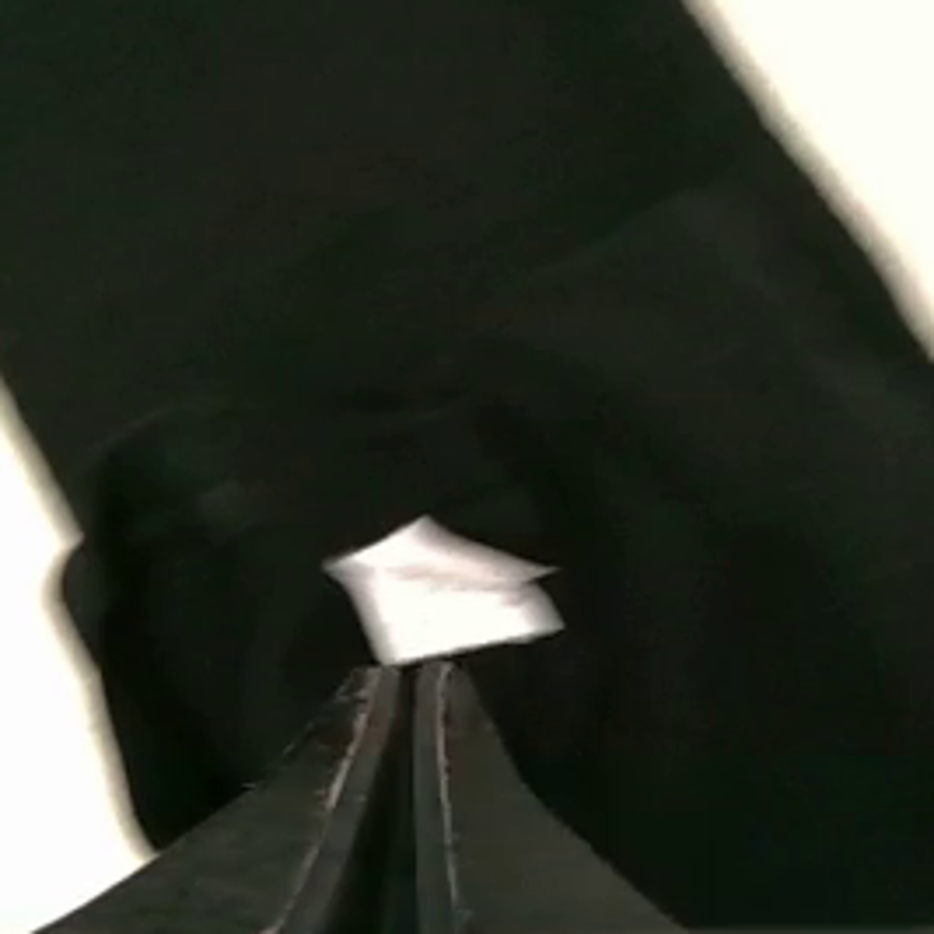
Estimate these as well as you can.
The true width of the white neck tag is 0.03 m.
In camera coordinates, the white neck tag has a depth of 0.27 m.
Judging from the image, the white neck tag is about 0.04 m long.
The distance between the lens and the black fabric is 0.31 m.
